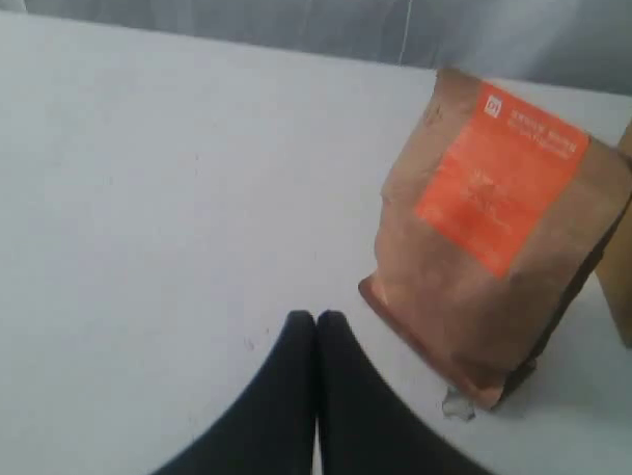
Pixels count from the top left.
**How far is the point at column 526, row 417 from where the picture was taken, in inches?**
13.2 inches from the camera.

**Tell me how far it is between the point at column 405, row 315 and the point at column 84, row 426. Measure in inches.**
About 8.1 inches.

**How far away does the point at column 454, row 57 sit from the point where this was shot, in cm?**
I'd estimate 78.5 centimeters.

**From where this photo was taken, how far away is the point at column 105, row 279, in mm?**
Its depth is about 370 millimeters.

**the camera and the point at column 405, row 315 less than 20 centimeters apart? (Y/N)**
N

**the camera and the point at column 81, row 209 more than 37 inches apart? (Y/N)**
N

